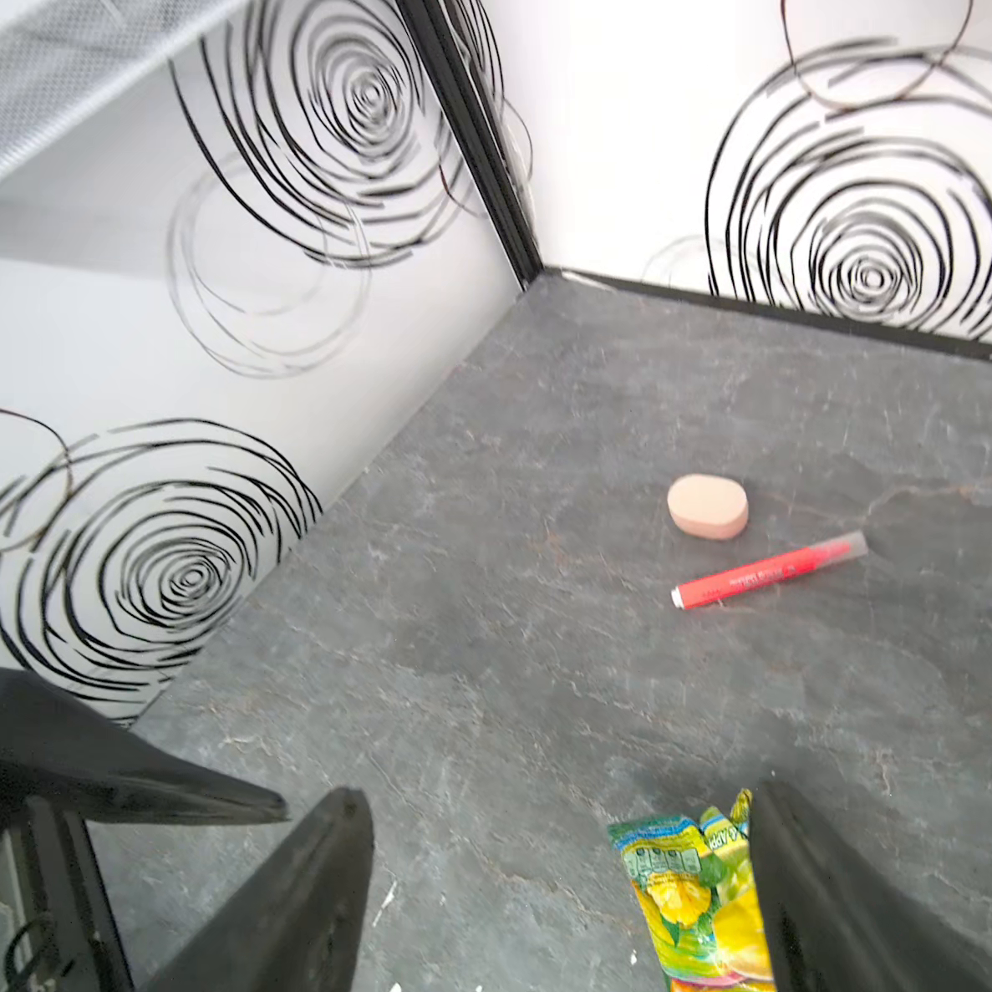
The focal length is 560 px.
1. Which side of the pink oval bar do I nudge, left or right, so it ends up farther from the middle of the image?
A: left
B: right
A
2. Want the pink oval bar closer to the image centre? Push it from which side, right or left?
A: right
B: left
A
